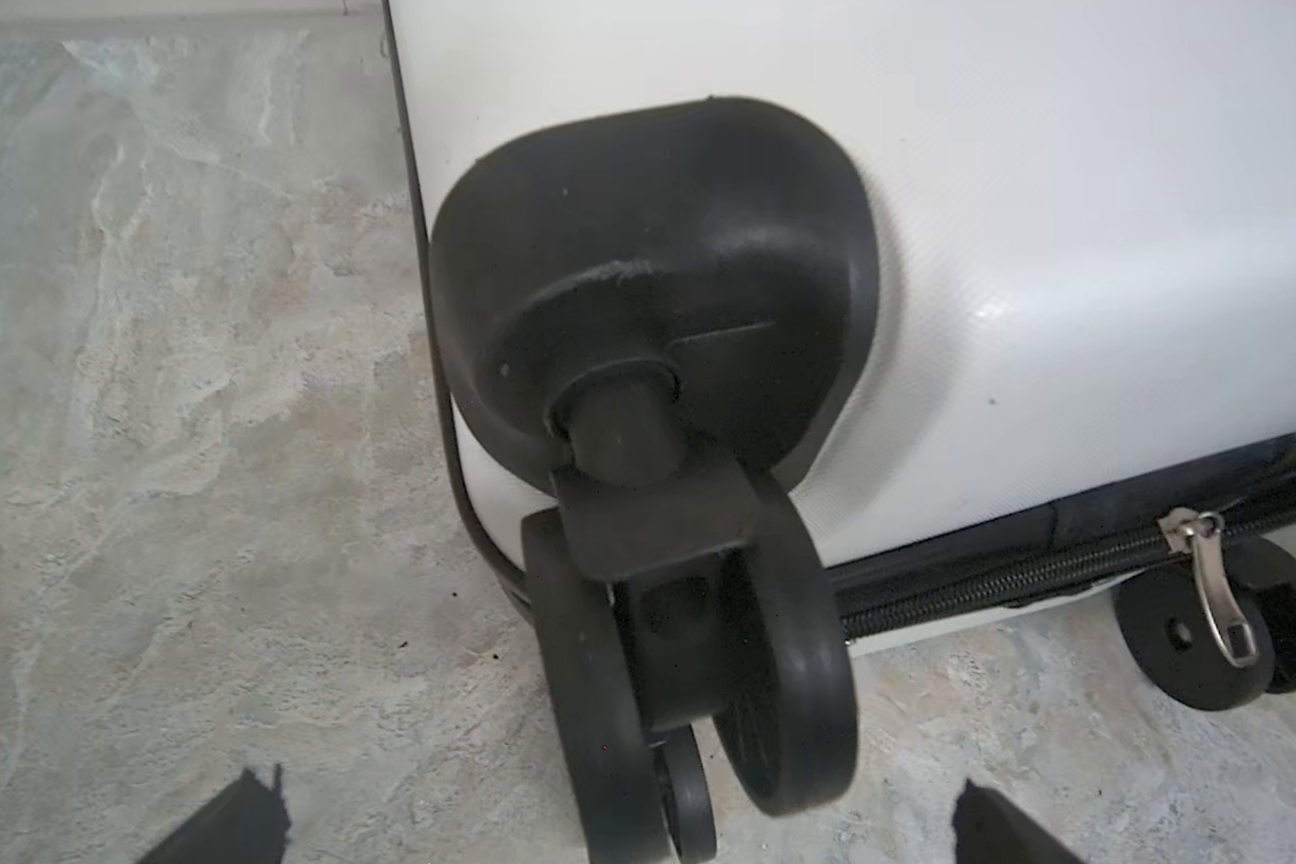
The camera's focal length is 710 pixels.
- From the camera's viewpoint, would 'go left of the black caster wheel at (789, 718)' be a good hint for finding the luggage? Return JSON.
- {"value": "no"}
- If the luggage slides left in the image, does the sideways gap between it and the large black wheel at (614, 775) get smaller? Return JSON.
- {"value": "yes"}
- Scanning the photo from top to bottom, which of the large black wheel at (614, 775) or the luggage would you reach first? Return JSON.
- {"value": "the luggage"}
